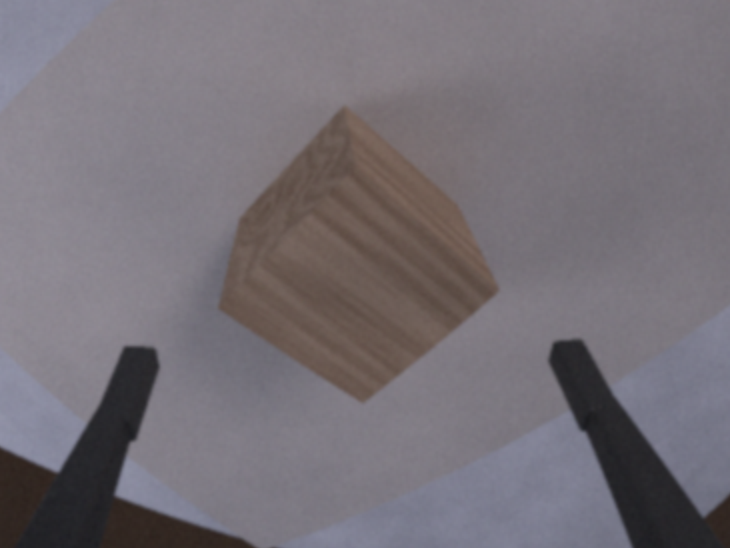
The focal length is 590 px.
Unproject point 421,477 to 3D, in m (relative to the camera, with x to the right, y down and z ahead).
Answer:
(0.032, 0.113, 0.315)

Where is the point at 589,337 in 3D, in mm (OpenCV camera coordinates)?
(108, 32, 271)

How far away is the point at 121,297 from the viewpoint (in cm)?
23.8

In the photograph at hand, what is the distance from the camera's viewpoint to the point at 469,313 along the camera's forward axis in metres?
0.180

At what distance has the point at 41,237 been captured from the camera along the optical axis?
22.0cm

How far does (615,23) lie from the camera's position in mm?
192

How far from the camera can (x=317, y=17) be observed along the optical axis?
0.185m

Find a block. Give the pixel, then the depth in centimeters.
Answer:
(355, 261), 16.7 centimeters

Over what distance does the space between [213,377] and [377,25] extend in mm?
170

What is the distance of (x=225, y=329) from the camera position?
0.821 ft

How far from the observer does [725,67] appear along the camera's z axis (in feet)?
0.670

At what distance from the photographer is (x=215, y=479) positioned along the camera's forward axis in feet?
1.002
